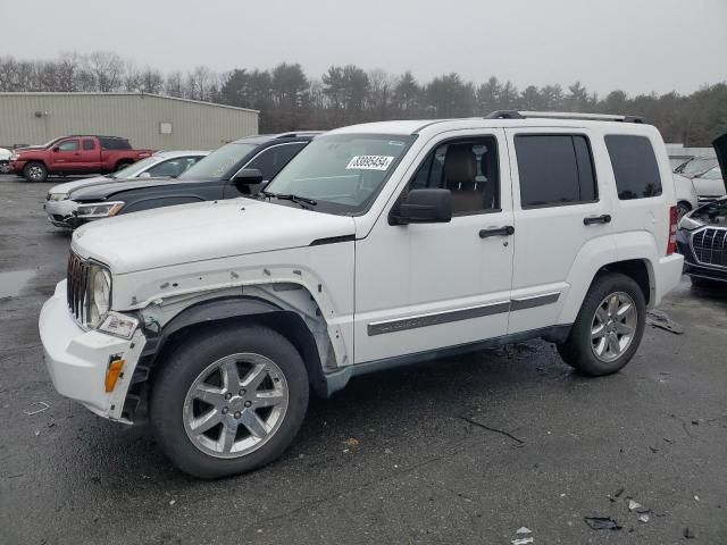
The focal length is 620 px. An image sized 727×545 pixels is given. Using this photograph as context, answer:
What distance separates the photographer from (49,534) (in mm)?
2852

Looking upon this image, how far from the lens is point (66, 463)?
348 cm

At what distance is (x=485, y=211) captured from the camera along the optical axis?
4.14 meters

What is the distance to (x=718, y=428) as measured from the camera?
4133 mm

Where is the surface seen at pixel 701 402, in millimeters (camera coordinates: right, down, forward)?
(2513, 967, 4586)

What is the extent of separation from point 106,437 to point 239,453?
3.32 feet

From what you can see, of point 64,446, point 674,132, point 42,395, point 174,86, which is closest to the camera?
point 64,446

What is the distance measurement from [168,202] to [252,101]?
6680 cm

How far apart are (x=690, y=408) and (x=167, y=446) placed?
3628 mm

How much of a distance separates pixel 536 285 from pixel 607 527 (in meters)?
1.82

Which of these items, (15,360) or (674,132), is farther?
(674,132)

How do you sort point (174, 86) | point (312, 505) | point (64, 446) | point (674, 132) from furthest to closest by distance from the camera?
point (174, 86)
point (674, 132)
point (64, 446)
point (312, 505)

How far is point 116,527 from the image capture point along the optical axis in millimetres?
2914

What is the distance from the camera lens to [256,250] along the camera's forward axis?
325cm

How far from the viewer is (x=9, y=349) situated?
5383mm

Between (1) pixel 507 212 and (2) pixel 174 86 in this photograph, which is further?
(2) pixel 174 86

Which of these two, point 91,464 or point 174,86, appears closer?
point 91,464

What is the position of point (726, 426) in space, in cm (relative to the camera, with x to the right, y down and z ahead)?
(246, 104, 417)

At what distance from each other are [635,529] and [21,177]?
90.9 feet

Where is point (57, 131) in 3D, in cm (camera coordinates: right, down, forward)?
(-1720, -795, 3466)

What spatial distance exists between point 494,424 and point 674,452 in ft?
3.56

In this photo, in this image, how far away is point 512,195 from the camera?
13.9 ft

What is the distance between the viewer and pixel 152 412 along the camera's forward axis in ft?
10.2
